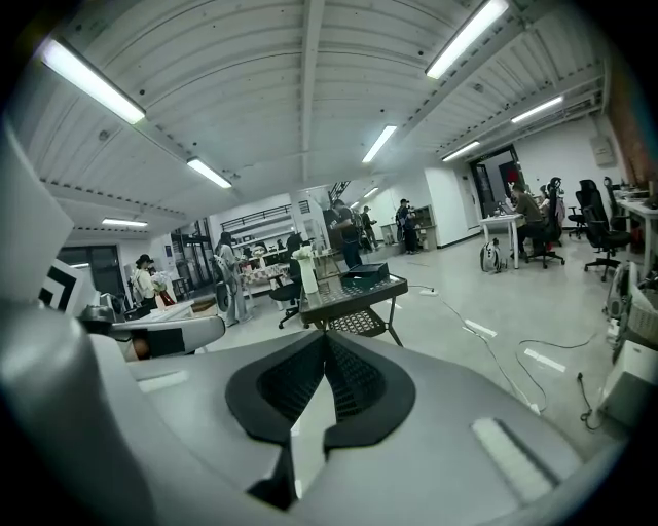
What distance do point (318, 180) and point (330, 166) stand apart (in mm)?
581

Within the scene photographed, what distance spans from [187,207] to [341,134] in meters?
4.342

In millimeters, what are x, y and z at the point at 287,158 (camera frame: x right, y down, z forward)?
(-872, -2111, 2945)

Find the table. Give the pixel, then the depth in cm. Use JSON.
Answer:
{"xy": [350, 299], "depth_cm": 78.1}

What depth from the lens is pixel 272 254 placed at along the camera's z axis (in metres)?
3.818

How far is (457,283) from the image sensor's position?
1830 millimetres

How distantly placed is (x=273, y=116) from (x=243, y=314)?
10.343ft

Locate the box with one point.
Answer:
(365, 274)

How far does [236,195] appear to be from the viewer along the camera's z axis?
12.486 feet

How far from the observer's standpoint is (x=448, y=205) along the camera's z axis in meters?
3.848

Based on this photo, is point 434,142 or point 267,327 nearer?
point 267,327

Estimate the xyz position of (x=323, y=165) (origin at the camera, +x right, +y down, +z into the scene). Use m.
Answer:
(-0.124, -2.379, 3.702)

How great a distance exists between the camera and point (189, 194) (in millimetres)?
2812

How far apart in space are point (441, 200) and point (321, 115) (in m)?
3.958

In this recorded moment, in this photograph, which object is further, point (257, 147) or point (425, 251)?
point (425, 251)

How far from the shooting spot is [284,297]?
5.913 ft

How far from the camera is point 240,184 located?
337.9 centimetres

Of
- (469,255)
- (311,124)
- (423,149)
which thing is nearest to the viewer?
(311,124)

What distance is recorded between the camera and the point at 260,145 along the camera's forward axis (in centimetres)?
225.8
